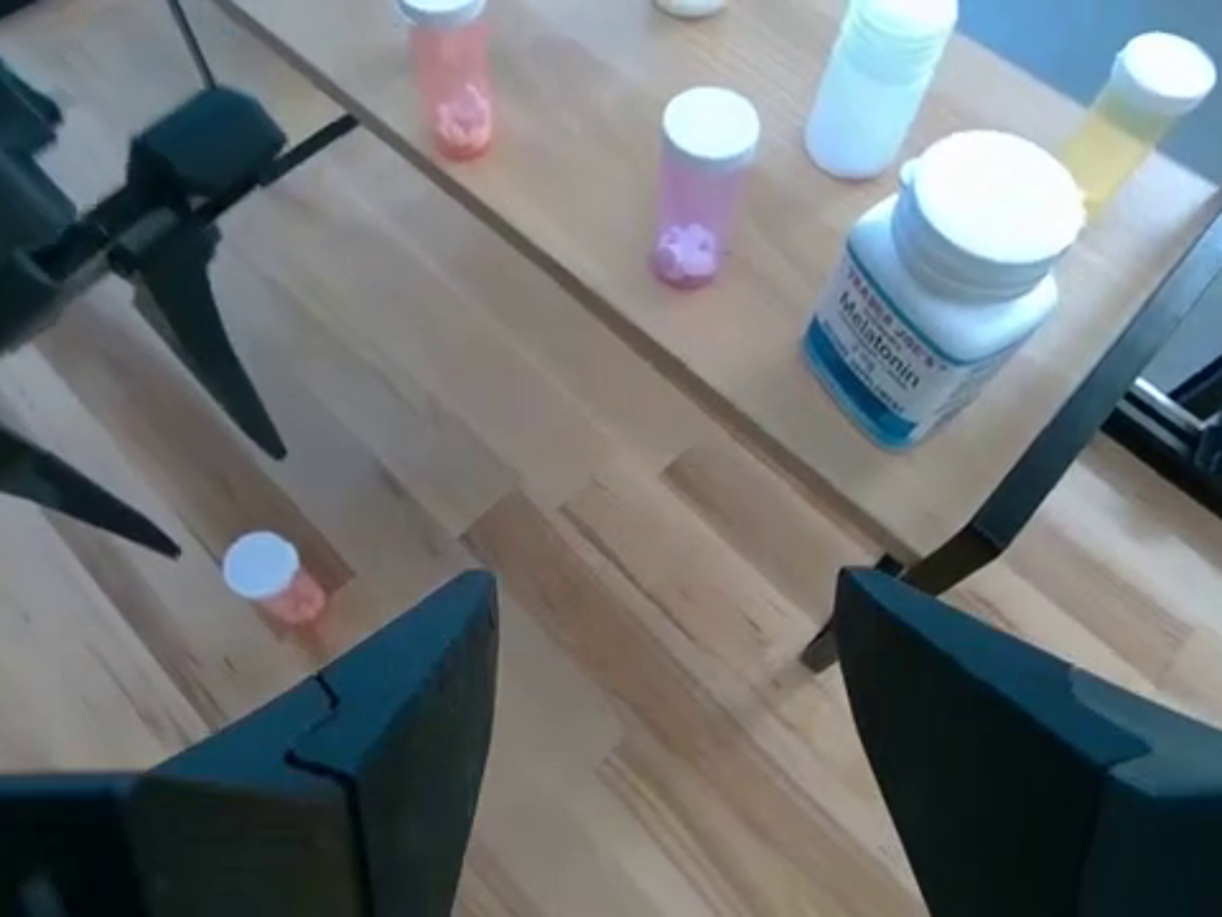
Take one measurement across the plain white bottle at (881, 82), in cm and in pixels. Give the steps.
True span: about 3.3 cm
Endpoints: (828, 59), (922, 100)
Span in the image = sqrt((922 - 828)^2 + (100 - 59)^2) = 103 px
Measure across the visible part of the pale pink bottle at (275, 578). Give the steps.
True span: about 2.5 cm
Endpoints: (258, 605), (294, 550)
Span in the image = sqrt((294 - 258)^2 + (605 - 550)^2) = 66 px
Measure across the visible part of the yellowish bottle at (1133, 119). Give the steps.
True span: about 2.3 cm
Endpoints: (1103, 91), (1157, 141)
Span in the image = sqrt((1157 - 1103)^2 + (141 - 91)^2) = 74 px
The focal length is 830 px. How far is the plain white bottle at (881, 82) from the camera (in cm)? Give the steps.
Distance = focal length * true span / span in the image = 830 * 3.3 / 103 = 26.6 cm
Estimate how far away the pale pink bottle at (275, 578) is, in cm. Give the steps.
Distance = focal length * true span / span in the image = 830 * 2.5 / 66 = 31.4 cm
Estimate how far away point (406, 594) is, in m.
0.379
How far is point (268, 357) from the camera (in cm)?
42.6
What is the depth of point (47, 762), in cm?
34.2
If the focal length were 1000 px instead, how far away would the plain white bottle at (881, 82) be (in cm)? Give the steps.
Distance = focal length * true span / span in the image = 1000 * 3.3 / 103 = 32.0 cm
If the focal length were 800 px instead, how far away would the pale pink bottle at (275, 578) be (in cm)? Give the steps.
Distance = focal length * true span / span in the image = 800 * 2.5 / 66 = 30.3 cm
